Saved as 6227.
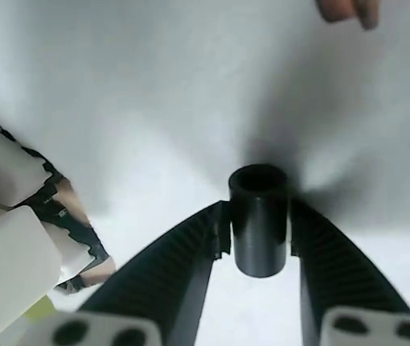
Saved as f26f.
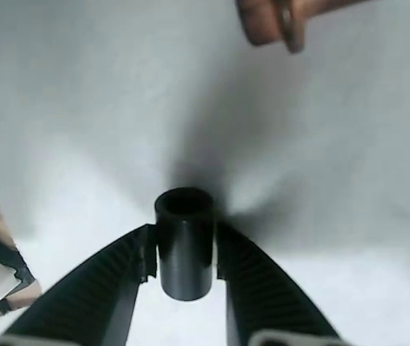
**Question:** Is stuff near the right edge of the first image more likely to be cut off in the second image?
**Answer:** No.

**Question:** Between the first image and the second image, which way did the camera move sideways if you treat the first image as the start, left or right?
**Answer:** Right.

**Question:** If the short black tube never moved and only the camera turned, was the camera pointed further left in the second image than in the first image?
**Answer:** No.

